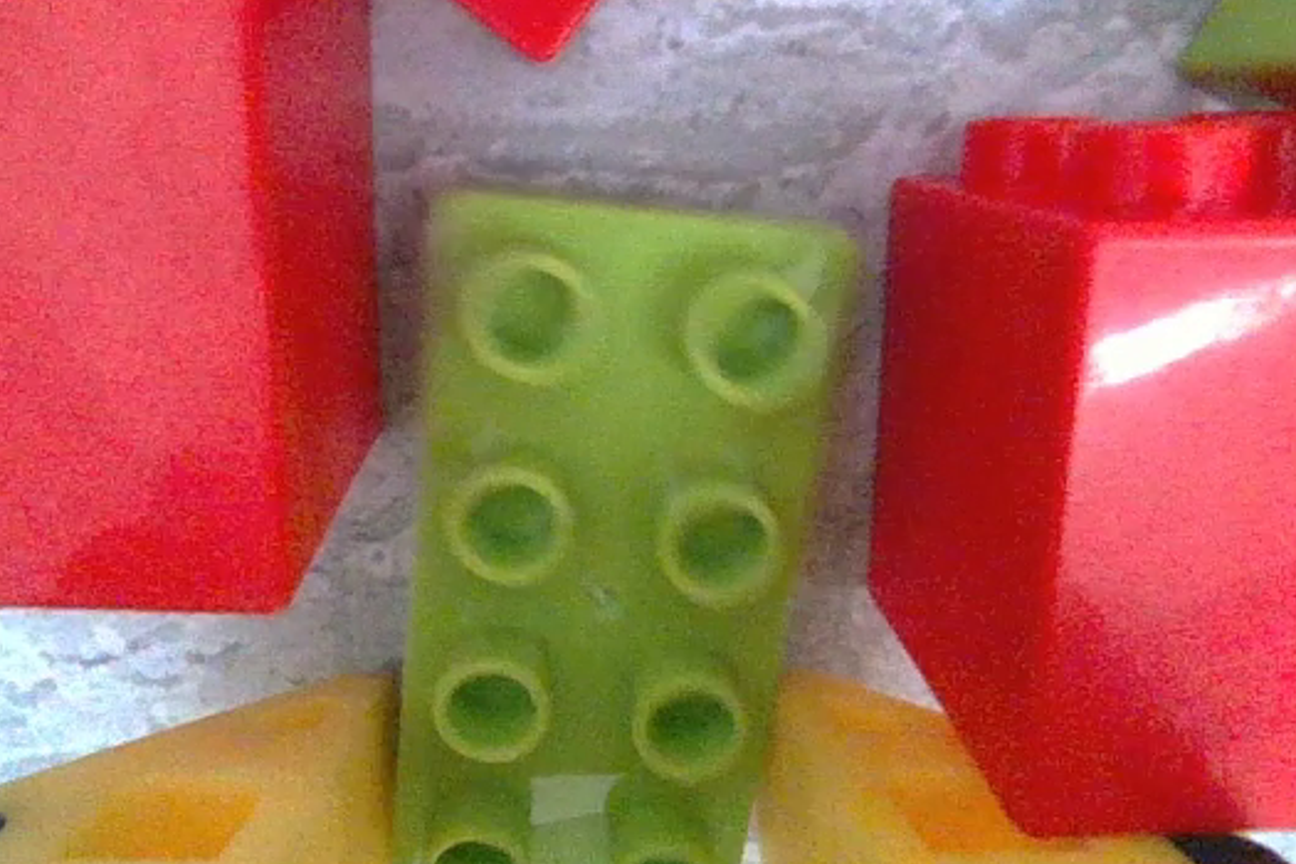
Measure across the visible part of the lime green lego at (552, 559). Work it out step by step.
Actual span ≈ 2.9 cm
Opposite edges: (421, 548), (794, 582)
Span in pixels = √((794 − 421)² + (582 − 548)²) = 375 px
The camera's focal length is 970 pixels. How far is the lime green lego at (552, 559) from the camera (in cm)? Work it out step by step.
Depth = focal length × actual span ÷ span in pixels = 970 × 2.9 ÷ 375 = 7.5 cm
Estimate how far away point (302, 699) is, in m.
0.082
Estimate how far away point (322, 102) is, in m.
0.061
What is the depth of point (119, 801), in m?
0.068
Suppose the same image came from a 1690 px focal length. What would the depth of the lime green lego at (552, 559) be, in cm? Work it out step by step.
Depth = focal length × actual span ÷ span in pixels = 1690 × 2.9 ÷ 375 = 13.1 cm
